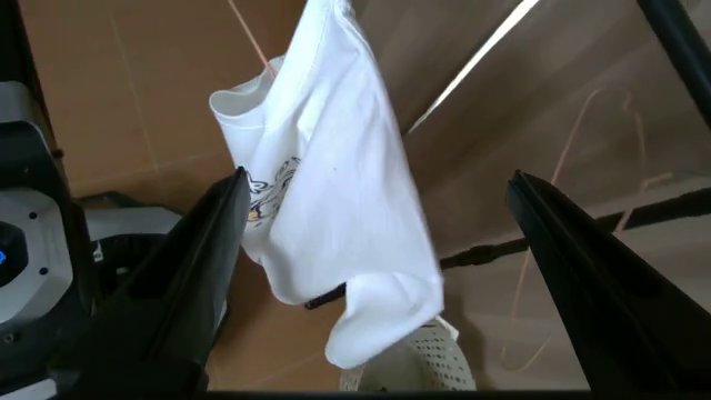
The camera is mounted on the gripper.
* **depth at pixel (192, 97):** 1319 mm
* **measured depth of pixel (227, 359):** 1123 mm
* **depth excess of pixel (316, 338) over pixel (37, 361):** 867 mm
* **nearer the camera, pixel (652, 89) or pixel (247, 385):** Pixel (652, 89)
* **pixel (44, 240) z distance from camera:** 358 mm
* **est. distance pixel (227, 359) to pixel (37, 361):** 858 mm
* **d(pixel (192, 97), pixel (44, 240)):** 1084 mm
